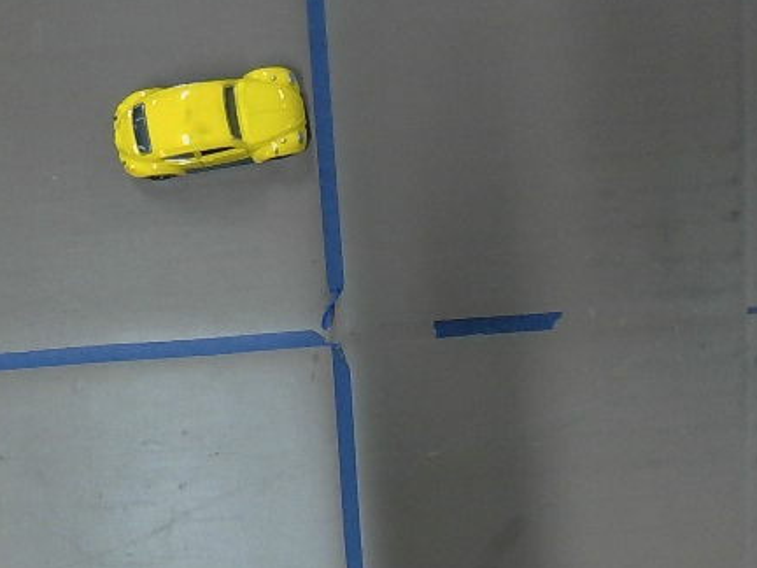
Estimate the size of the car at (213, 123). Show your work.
Real span ≈ 10.5 cm
Edges: (114, 141), (304, 107)
Span in pixels = √((304 - 114)² + (141 - 107)²) = 193 px
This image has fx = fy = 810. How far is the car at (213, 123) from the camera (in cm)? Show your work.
Depth = focal length · real span / span in pixels = 810 · 10.5 / 193 = 44.1 cm
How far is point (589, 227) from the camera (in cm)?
47.0
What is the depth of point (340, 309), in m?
0.478
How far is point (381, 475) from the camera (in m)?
0.489
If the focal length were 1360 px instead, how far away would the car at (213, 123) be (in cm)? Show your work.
Depth = focal length · real span / span in pixels = 1360 · 10.5 / 193 = 74.0 cm
